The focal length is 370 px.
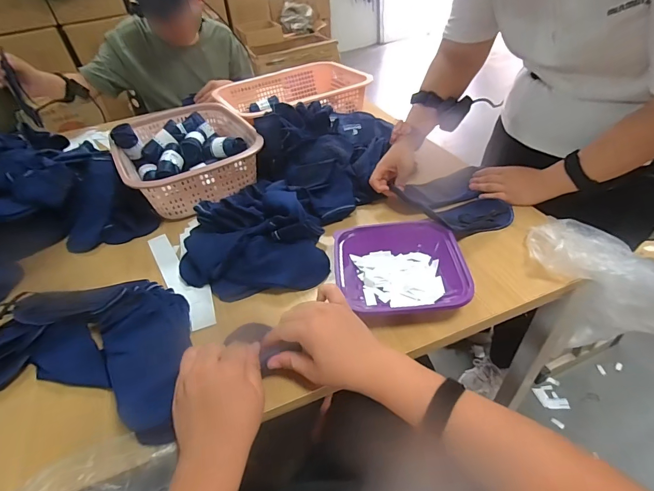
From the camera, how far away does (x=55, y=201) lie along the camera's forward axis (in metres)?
0.781

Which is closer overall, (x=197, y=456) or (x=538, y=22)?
(x=197, y=456)

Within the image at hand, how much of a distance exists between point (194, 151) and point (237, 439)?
2.299 ft

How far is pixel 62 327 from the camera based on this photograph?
595mm

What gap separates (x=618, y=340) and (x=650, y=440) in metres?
0.315

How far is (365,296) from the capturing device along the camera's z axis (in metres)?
0.557

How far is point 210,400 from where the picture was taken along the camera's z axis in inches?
15.10

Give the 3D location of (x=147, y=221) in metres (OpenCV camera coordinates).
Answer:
(-0.388, -0.051, 0.808)

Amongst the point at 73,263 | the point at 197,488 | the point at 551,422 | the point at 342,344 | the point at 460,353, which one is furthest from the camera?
the point at 460,353

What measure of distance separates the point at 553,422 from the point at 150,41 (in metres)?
1.959

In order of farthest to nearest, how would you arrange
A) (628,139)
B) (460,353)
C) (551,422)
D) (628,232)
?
(460,353) → (551,422) → (628,232) → (628,139)

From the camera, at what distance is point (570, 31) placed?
0.554 metres

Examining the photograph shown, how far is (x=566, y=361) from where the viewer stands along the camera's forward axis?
1238mm

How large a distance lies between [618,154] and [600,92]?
12.2cm

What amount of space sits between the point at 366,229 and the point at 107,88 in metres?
1.378

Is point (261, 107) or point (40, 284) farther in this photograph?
point (261, 107)

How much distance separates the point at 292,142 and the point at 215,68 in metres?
0.942

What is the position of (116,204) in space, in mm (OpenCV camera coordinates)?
(-450, -86, 801)

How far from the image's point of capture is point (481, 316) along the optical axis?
1.686 ft

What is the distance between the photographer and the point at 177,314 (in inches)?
21.22

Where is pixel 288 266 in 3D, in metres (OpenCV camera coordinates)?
(-0.060, 0.033, 0.581)

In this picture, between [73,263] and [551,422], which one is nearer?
[73,263]

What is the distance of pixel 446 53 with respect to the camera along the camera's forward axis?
2.354 feet
